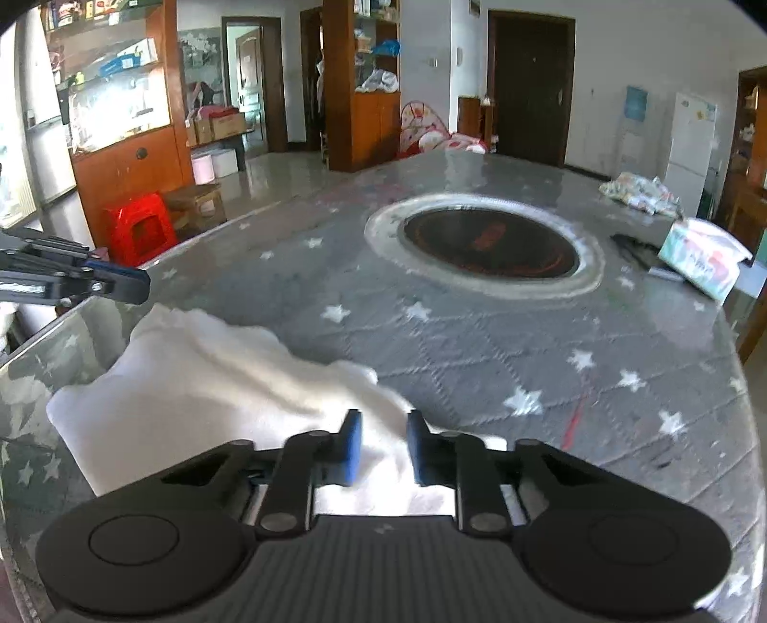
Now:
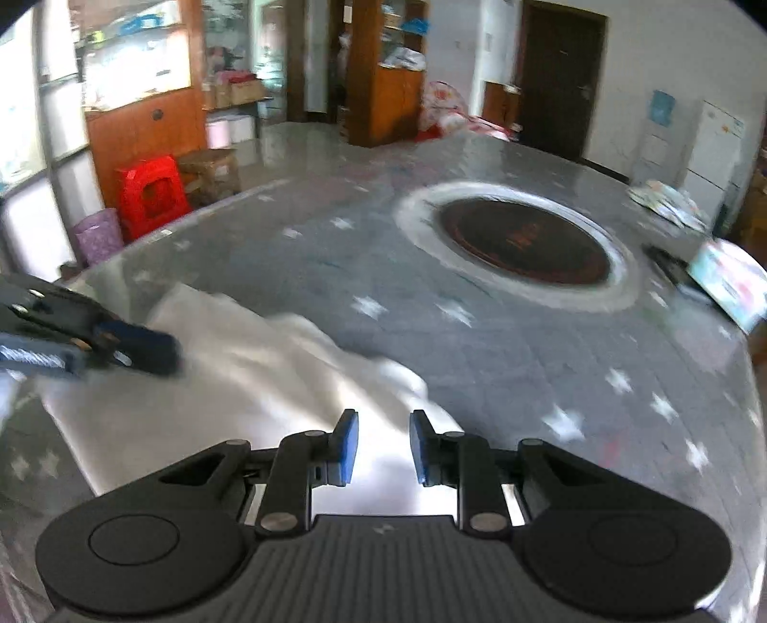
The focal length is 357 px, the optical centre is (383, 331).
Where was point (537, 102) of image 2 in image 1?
[511, 111]
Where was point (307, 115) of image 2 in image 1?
[288, 145]
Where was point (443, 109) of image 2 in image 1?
[421, 128]
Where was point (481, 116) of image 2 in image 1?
[458, 131]
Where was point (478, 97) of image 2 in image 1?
[453, 113]
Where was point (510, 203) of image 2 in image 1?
[475, 210]
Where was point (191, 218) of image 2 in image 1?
[176, 249]
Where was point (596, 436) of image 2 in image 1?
[556, 412]
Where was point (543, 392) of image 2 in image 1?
[500, 375]
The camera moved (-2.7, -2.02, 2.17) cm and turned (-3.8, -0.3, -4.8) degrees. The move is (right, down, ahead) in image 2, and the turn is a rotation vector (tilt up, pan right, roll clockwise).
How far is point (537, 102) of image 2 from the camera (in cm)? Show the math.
In image 1: (511, 111)
Lens distortion: too large to triangulate
Depth ≈ 336.0 cm
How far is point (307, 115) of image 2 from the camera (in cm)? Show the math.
In image 1: (288, 145)
Lens distortion: too large to triangulate
Depth ≈ 412.7 cm
